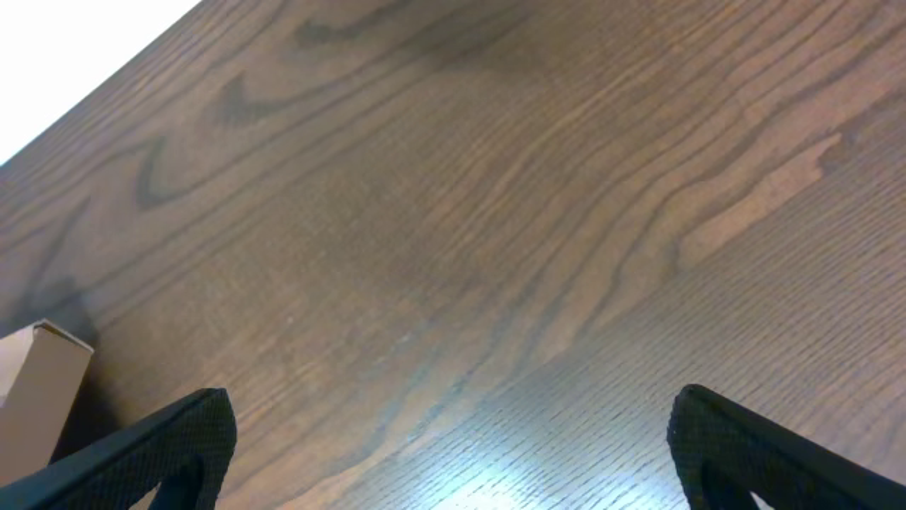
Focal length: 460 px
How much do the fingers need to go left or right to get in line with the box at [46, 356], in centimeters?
left 26.6 centimeters
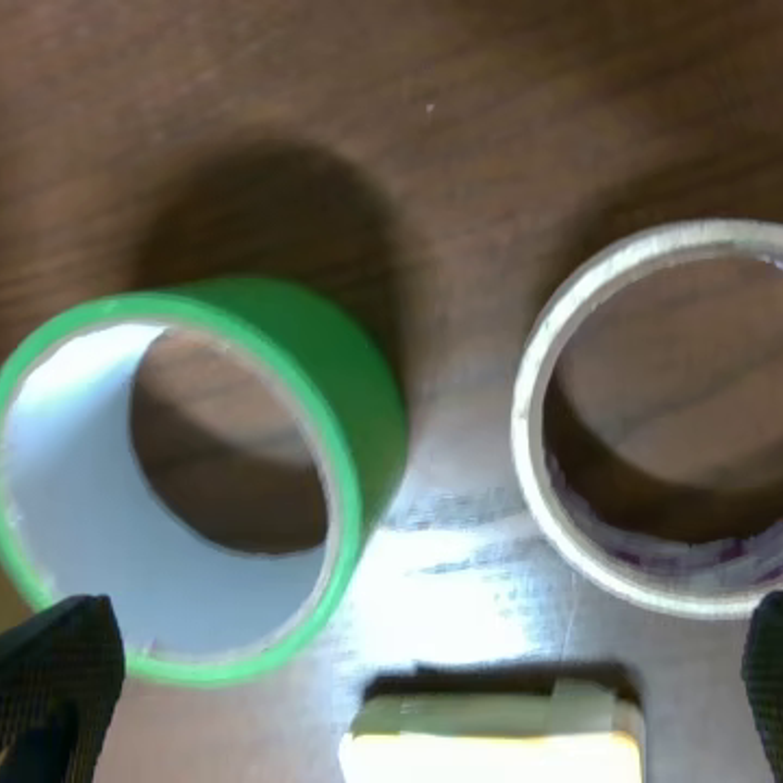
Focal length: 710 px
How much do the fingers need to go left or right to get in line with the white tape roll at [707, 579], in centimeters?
right 6.8 centimeters
